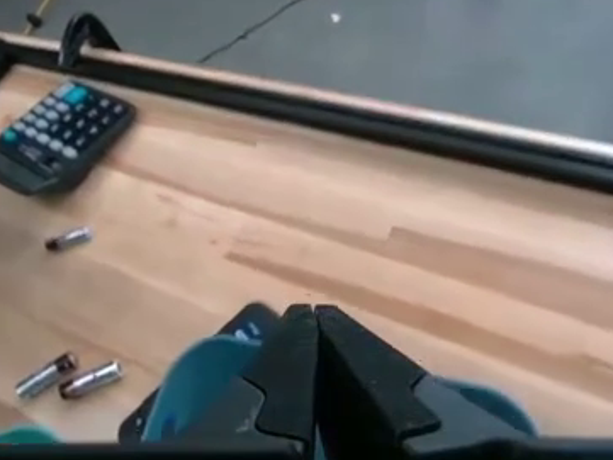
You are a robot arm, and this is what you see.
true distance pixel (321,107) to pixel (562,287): 24.4 centimetres.
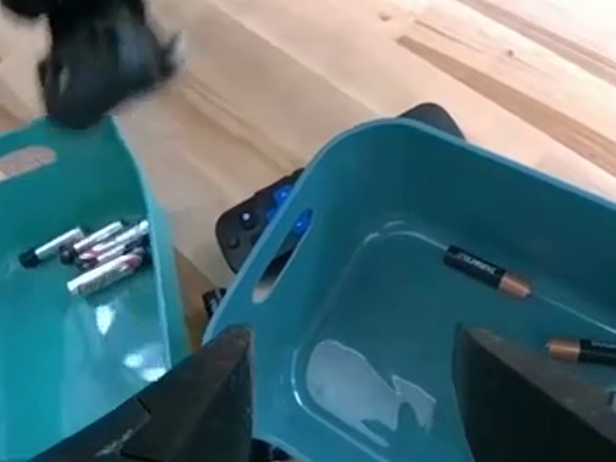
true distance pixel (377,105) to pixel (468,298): 12.5 centimetres.
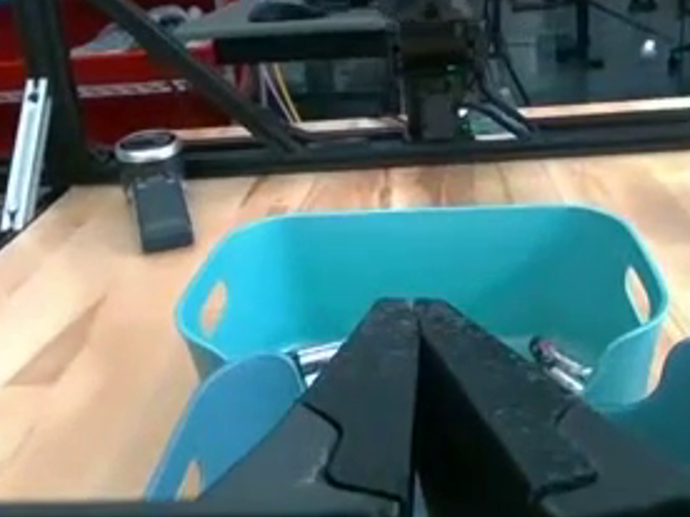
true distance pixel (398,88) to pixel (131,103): 160.1 centimetres.
